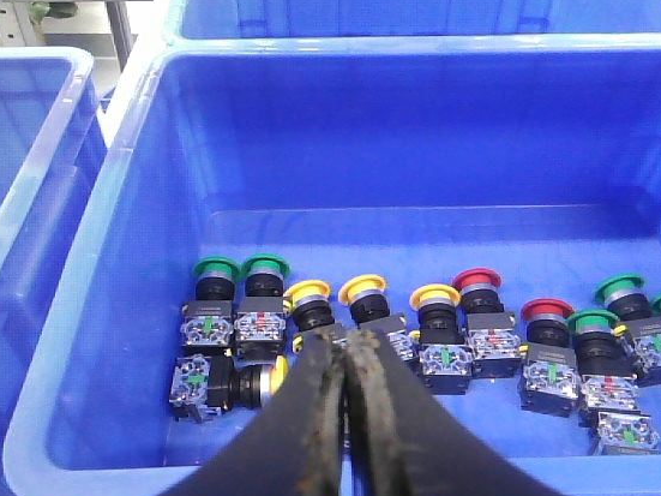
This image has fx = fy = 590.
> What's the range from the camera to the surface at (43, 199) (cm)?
Roughly 33.7 centimetres from the viewpoint.
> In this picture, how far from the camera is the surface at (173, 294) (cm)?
The surface at (173, 294) sits about 42.0 centimetres away.
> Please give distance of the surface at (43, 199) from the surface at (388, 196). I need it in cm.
I'd say 28.7 centimetres.
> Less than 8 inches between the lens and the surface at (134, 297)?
no
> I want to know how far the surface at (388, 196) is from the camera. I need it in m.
It's 0.528 metres away.
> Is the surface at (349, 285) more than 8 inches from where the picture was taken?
yes
